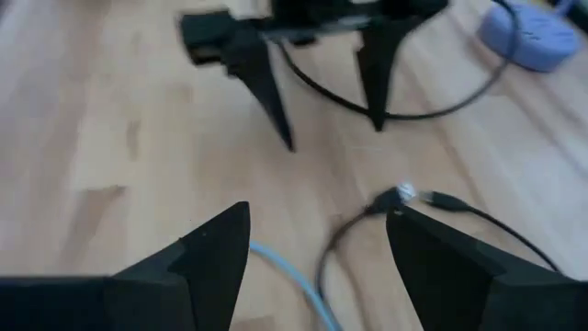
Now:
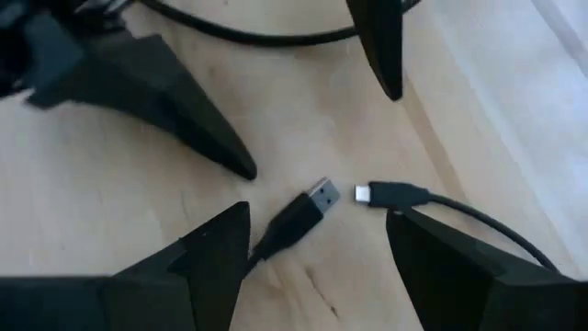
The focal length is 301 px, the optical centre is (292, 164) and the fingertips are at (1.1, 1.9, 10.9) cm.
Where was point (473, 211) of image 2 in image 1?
[498, 221]
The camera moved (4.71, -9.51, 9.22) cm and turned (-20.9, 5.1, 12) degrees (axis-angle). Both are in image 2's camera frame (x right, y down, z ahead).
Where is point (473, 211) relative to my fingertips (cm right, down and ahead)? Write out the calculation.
Same point in image 1: (498, 221)
Lens distortion: small
With the camera's turn undone = (498, 221) rotated by (20.9, -5.1, -12) degrees = (461, 70)
Parallax in y = 70 - 211 = -141 px
Pixels from centre = 70 - 164 = -94 px
Depth = (focal length * move down - pixels from centre * move ahead) / parallax = (301 * (-9.51) - (-94) * 9.22) / (-141) = (-2862.51 - (-866.68)) / (-141) = -1995.83 / (-141) = 14.2 cm
Right of the camera = (x - centre x) * depth / focal length = (473 - 292) * 14.2 / 301 = 8.5 cm
Down from the camera = (y - centre y) * depth / focal length = (211 - 164) * 14.2 / 301 = 2.2 cm
Offset = (right, down, depth) - fingertips = (8.5, 2.2, 14.2) - (1.1, 1.9, 10.9) = (7.4, 0.3, 3.3) cm
Between the fingers? no
